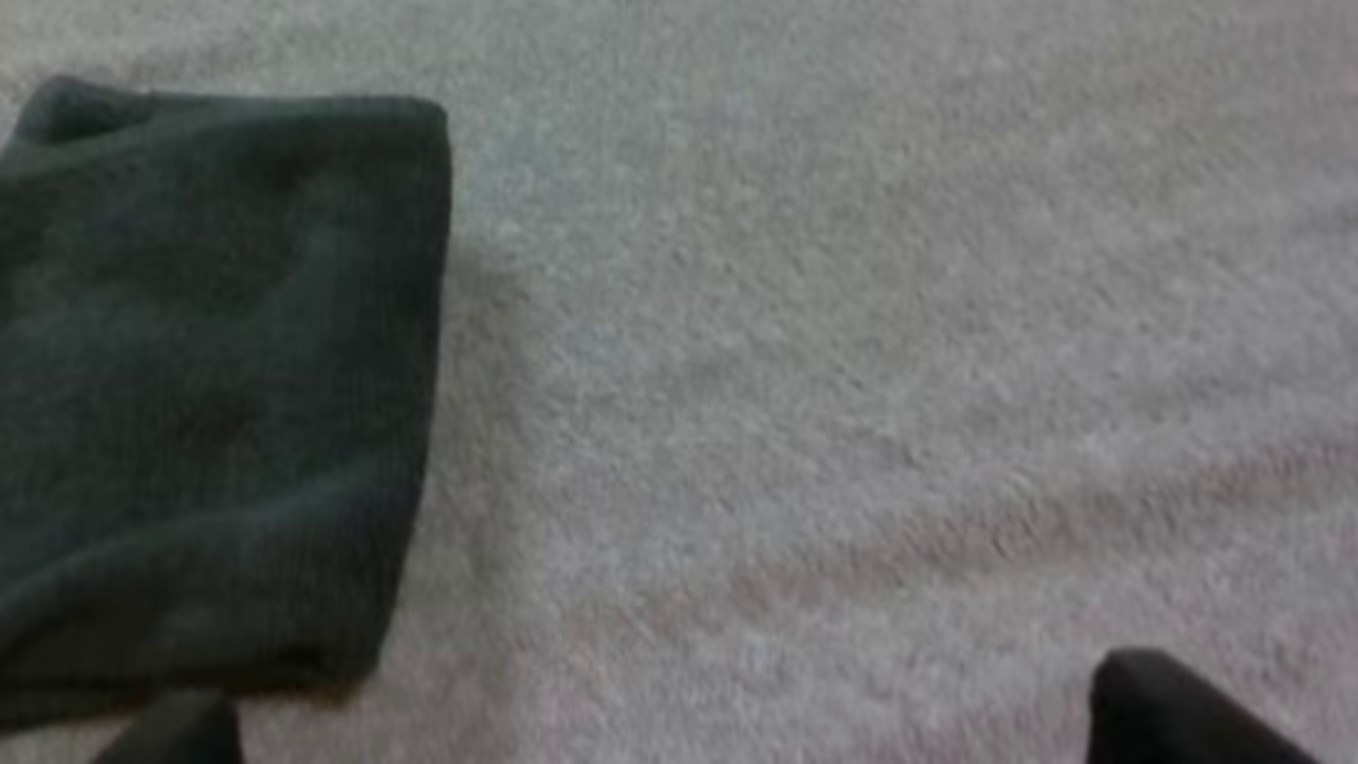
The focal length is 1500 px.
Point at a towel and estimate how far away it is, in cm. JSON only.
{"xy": [102, 395], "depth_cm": 33.8}
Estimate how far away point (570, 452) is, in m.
0.366
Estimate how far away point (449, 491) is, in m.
0.360
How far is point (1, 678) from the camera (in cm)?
31.8
